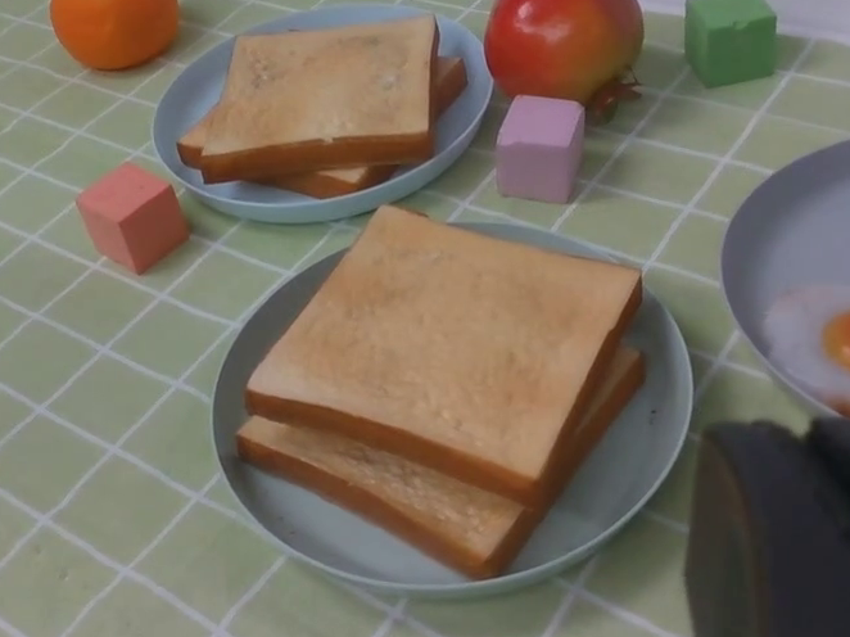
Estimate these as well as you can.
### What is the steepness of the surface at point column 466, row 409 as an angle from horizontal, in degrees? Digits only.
3

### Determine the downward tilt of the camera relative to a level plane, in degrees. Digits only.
45

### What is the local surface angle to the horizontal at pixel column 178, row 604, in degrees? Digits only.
0

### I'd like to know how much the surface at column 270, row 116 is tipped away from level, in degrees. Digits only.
1

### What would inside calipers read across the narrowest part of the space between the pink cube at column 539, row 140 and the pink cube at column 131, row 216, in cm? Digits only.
15.2

